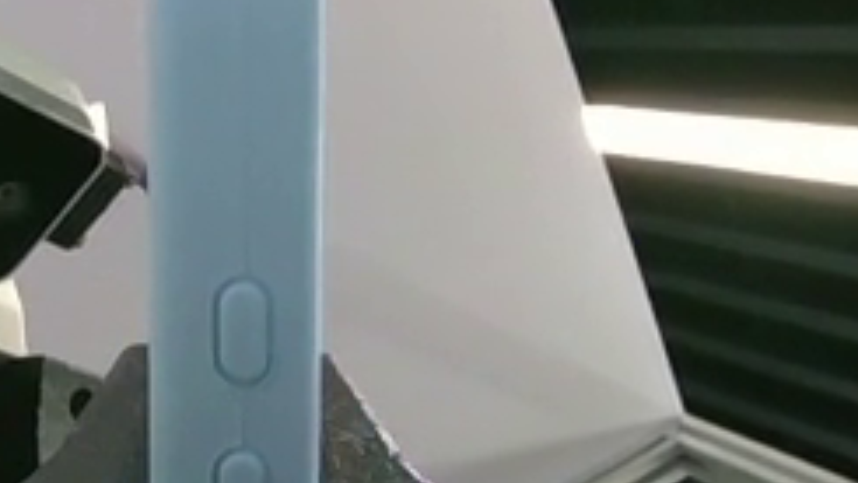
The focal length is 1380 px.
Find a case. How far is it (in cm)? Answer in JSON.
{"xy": [236, 50], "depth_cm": 9.2}
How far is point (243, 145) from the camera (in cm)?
9.2
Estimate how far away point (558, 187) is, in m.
1.004
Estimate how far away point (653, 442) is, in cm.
106.0
